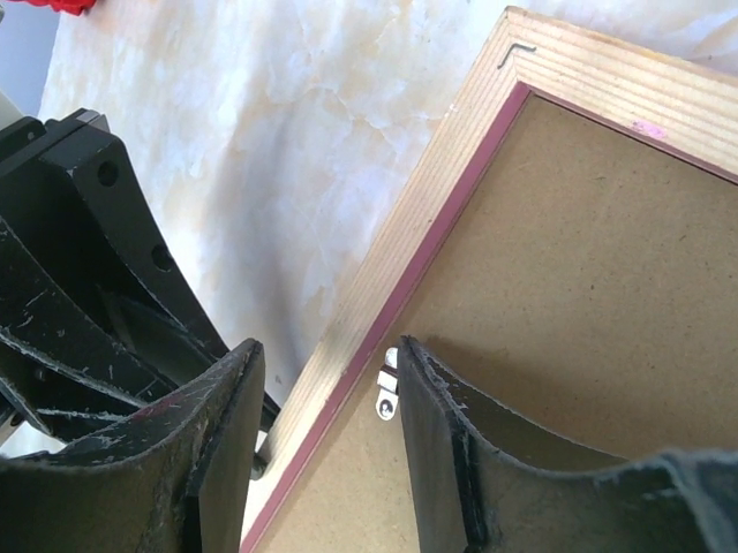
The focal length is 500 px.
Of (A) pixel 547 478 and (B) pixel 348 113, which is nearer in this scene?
(A) pixel 547 478

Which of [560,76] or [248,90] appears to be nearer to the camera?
[560,76]

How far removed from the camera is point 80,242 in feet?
0.499

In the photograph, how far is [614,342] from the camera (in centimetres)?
11.9

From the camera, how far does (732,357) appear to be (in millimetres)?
105

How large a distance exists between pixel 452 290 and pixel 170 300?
3.60 inches

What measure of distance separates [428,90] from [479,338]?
8.4 cm

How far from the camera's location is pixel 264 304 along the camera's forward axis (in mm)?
218

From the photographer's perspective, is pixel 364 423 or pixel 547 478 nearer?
pixel 547 478

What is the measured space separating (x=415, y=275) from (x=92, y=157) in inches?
3.89

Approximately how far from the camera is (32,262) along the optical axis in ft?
0.418

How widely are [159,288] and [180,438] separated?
0.313ft

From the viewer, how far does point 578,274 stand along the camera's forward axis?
12.4 cm

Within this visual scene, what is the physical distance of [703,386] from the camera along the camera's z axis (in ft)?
0.353

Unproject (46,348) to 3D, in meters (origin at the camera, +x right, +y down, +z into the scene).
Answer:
(-0.089, 0.020, 0.132)

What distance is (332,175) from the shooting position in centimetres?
19.5

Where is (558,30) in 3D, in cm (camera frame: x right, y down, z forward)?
(4.5, -5.9, 12.1)
